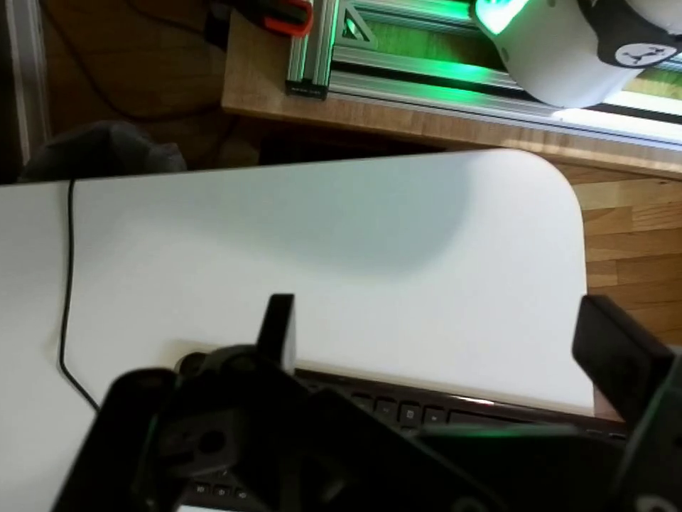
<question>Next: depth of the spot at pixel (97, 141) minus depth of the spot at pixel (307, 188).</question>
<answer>457 mm</answer>
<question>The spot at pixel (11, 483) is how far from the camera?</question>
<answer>480 mm</answer>
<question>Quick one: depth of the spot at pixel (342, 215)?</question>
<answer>499 mm</answer>
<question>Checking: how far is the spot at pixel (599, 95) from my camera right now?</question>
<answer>450 mm</answer>
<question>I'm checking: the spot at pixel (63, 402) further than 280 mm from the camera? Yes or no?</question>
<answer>yes</answer>
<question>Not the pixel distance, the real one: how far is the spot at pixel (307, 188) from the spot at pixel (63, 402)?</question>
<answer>303 mm</answer>
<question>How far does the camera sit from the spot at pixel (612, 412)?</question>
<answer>538 mm</answer>
